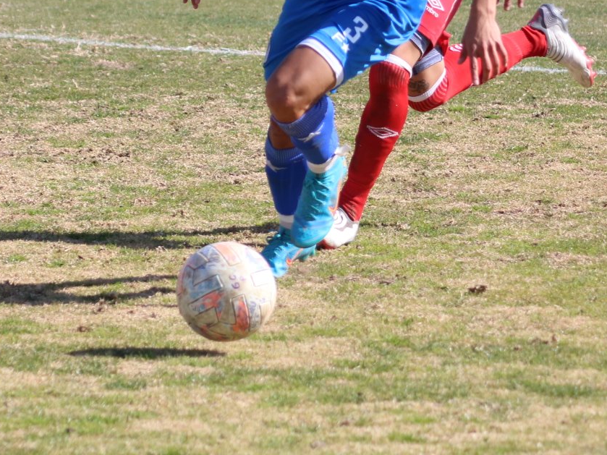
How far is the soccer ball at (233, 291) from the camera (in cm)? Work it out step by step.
Endpoints: (176, 291), (277, 291)
Actual size ≈ 25.9 cm
Size in the image = 277 − 176 = 101 px
Focal length ≈ 3460 px
Distance from the camera = focal length × actual size ÷ size in the image = 3460 × 25.9 ÷ 101 = 887.3 cm
